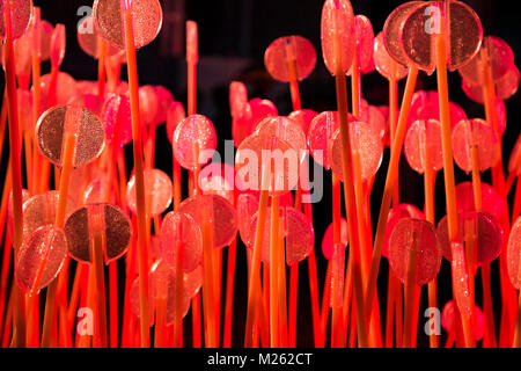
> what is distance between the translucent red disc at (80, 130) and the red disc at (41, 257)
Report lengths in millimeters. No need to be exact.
150 millimeters.
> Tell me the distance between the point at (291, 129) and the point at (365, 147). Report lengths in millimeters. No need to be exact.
91 millimeters.
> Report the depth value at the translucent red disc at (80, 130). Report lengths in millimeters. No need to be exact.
1133 millimeters.
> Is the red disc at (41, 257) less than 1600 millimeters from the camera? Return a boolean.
True
